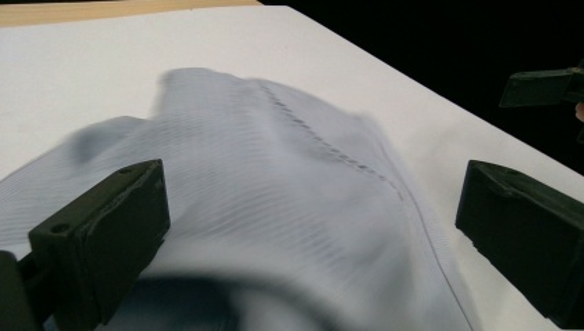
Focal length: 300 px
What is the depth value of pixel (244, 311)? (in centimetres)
15 centimetres, roughly.
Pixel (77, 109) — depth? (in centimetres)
22 centimetres.
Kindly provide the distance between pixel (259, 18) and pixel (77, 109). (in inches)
Just about 12 inches.
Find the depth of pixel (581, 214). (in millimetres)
That's 64 millimetres.
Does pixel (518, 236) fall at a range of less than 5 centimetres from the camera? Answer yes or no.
no
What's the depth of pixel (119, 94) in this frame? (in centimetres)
Approximately 25 centimetres.
